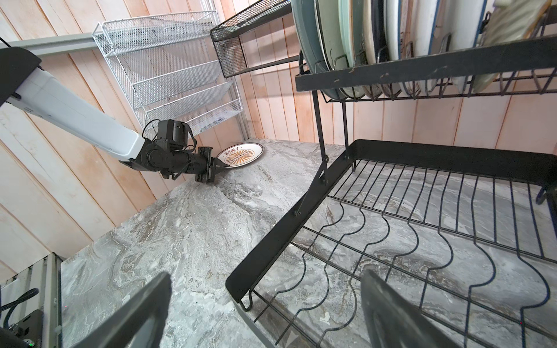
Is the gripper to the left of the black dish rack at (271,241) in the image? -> Yep.
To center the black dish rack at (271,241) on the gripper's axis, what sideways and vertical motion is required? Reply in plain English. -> You'd move 1.2 cm right and 12.6 cm down.
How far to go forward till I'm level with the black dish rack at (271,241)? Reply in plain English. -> Something like 14.9 cm.
